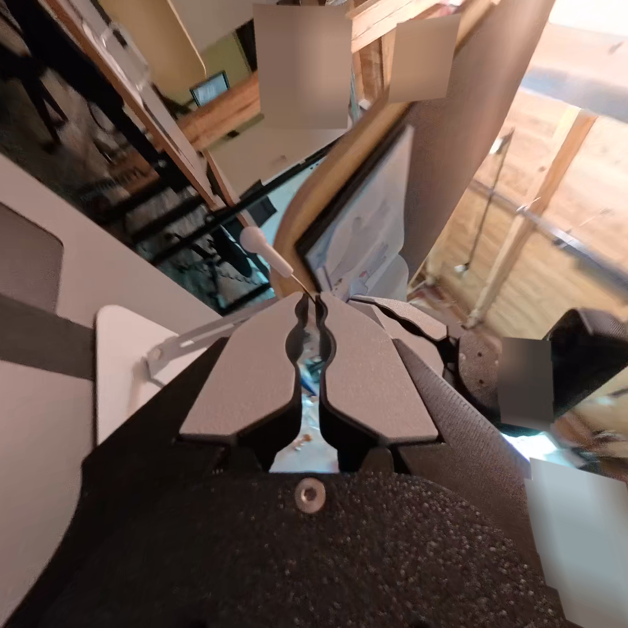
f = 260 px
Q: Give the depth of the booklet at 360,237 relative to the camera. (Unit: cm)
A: Depth: 17.5 centimeters.
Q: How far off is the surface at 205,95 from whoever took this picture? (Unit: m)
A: The camera is 2.099 meters from the surface at 205,95.
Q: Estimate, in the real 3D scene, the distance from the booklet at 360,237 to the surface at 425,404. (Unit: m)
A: About 0.128 meters, straight-line.
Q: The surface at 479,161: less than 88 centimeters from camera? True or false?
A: True
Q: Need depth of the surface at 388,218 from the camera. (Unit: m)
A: 0.194 meters, roughly.
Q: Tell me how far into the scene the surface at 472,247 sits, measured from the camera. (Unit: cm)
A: Maybe 424.3 centimeters.
